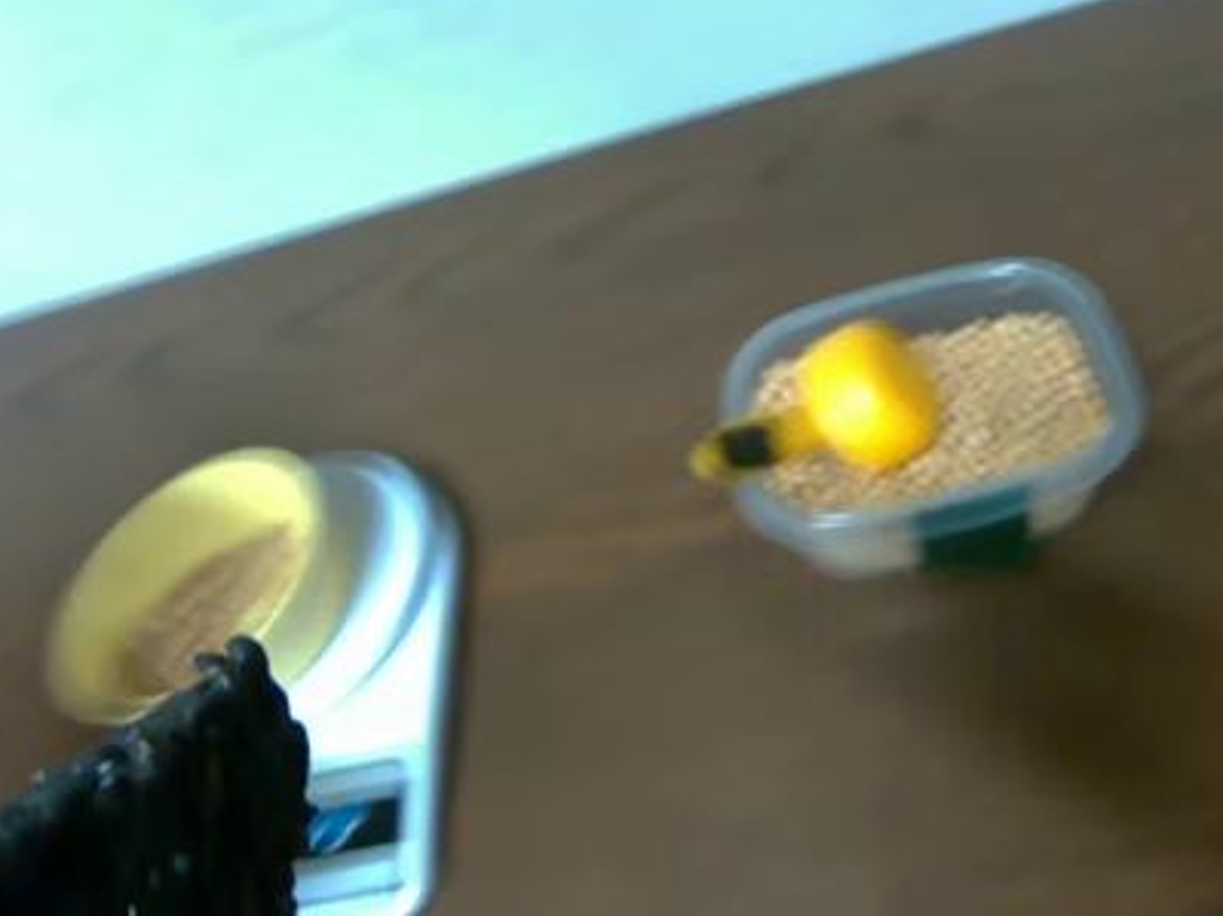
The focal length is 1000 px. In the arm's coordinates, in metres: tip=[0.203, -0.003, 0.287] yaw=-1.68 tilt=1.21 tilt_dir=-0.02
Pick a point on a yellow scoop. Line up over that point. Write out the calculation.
Yellow scoop: at (862, 415)
Spot straight below the gripper: below the image
Offset right in the image ≈ -0.006 m
Offset up in the image ≈ 0.220 m
Image right, in the arm's axes = (cos(yaw), sin(yaw)) = (cos(-1.68), sin(-1.68)) = (-0.109, -0.994)
Image up, in the arm's axes = (-sin(yaw), cos(yaw)) = (0.994, -0.109)
Move = offset right × image right + offset up × image up = -0.006 × (-0.109, -0.994) + 0.220 × (0.994, -0.109) = (0.219, -0.018) m
Goal = tip + move = (0.203, -0.003) + (0.219, -0.018) = (0.422, -0.021) m
Length of the move = √(0.219² + (-0.018)²) = 0.220 m
Lined up before moving (within 0.02 m)? 0.220 ≥ 0.02, so no
